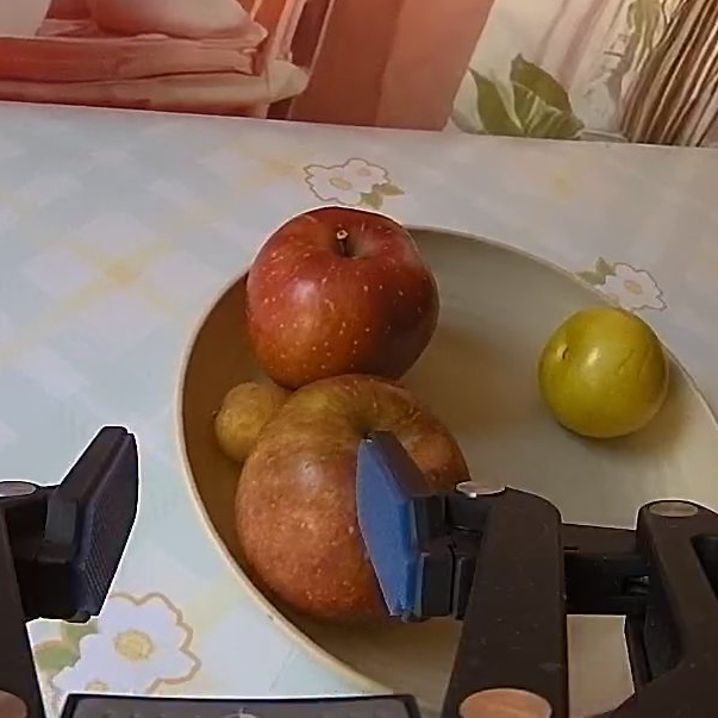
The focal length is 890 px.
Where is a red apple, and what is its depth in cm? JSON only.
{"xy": [342, 295], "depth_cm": 26.0}
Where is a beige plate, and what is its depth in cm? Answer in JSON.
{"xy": [500, 300], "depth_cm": 34.3}
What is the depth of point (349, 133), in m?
0.46
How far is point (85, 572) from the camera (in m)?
0.10
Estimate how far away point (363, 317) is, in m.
0.26
